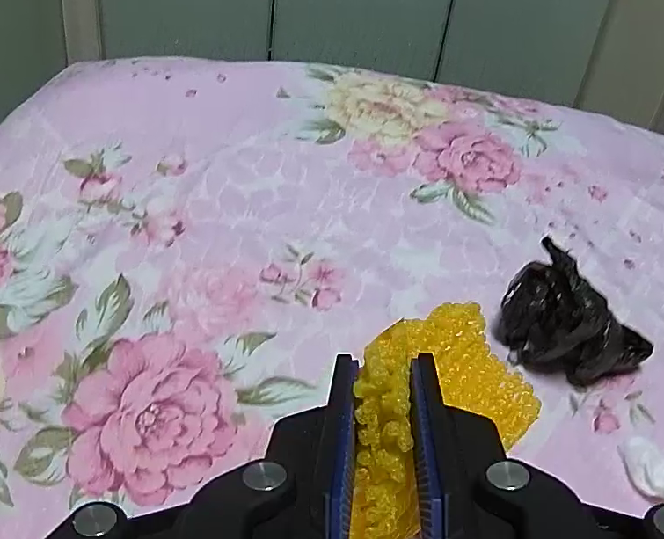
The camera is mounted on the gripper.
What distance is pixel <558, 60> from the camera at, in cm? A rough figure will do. 111
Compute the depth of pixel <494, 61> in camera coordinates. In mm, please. 1104
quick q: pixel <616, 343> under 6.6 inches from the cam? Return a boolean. false
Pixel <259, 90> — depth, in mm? 394
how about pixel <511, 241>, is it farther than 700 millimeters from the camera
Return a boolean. false
